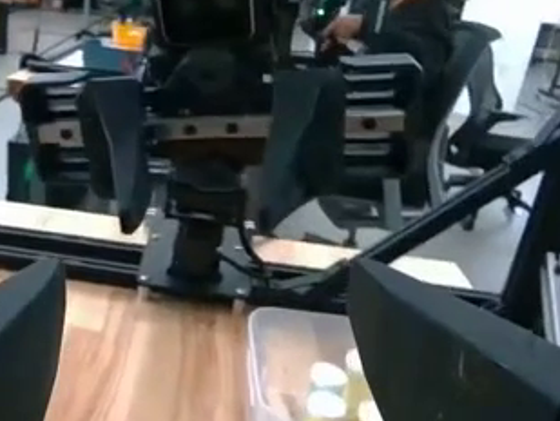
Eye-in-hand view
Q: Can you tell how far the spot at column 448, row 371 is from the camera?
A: About 3.3 in from the camera.
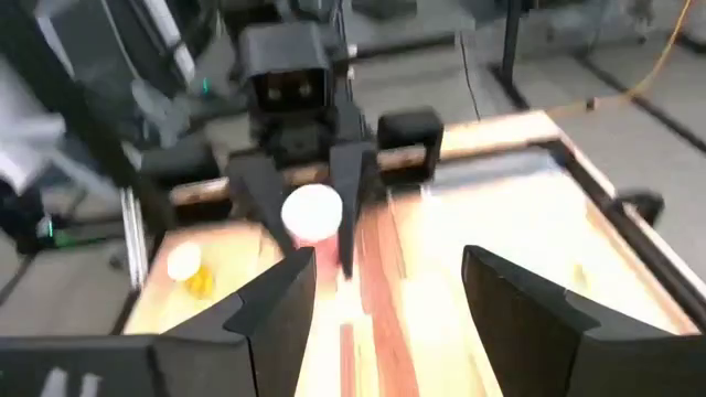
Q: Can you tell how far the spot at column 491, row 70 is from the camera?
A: About 106.8 in from the camera.
